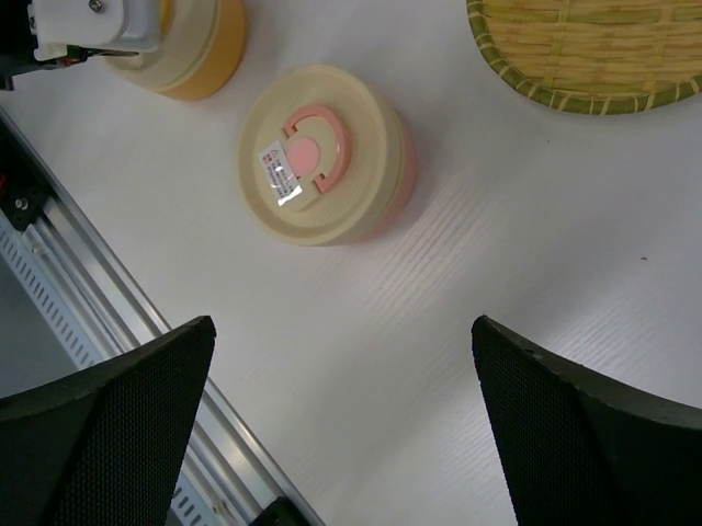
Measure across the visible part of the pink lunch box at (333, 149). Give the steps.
Actual size ~ 11.1 cm
Edges: (266, 227), (379, 97)
Size in the image = sqrt((379 - 266)**2 + (227 - 97)**2) = 172 px
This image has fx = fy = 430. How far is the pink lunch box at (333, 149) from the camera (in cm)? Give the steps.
Depth = focal length * actual size / size in the image = 430 * 11.1 / 172 = 27.8 cm
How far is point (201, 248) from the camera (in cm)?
39.7
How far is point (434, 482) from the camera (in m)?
0.32
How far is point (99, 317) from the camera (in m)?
0.45
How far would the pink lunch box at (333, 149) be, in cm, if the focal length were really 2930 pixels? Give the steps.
Depth = focal length * actual size / size in the image = 2930 * 11.1 / 172 = 189.1 cm
